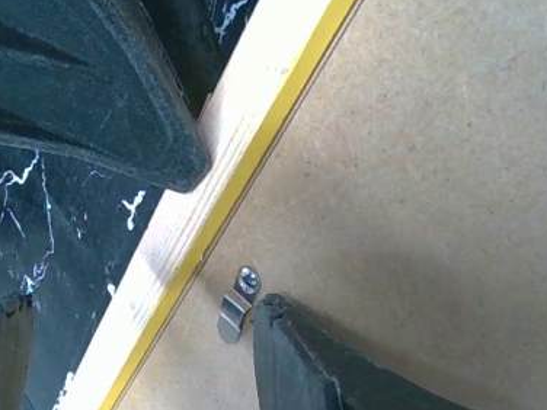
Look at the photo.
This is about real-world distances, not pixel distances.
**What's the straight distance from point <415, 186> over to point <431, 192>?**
0.3 cm

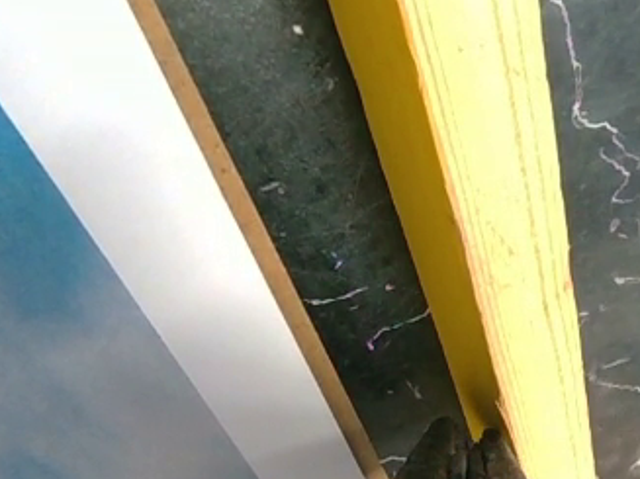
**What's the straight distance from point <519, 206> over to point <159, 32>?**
5.2 cm

